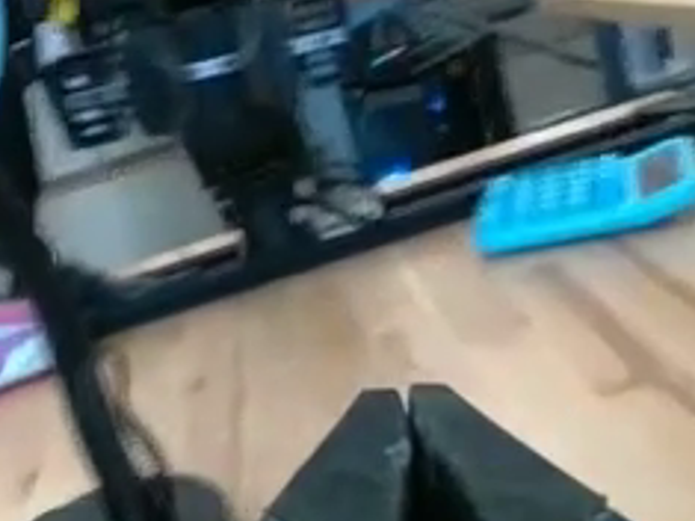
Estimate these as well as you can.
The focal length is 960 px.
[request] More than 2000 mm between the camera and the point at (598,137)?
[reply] No.
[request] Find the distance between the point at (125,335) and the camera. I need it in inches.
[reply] 29 in.
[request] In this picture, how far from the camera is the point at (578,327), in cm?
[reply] 55 cm.
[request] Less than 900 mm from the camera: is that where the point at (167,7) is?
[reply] Yes.
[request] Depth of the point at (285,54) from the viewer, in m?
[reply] 0.58 m.
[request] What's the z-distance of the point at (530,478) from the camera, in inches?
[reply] 3 in.
